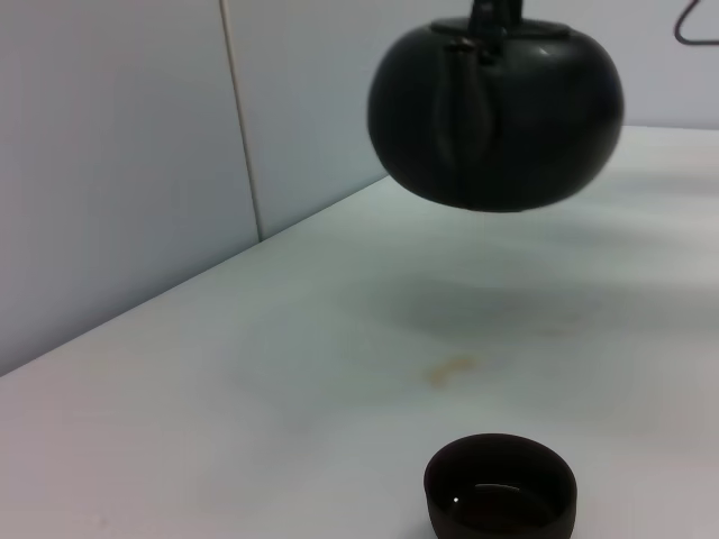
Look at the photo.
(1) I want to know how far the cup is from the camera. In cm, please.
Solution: 26.3
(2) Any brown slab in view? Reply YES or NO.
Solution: NO
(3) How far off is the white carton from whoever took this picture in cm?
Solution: can't see any white carton
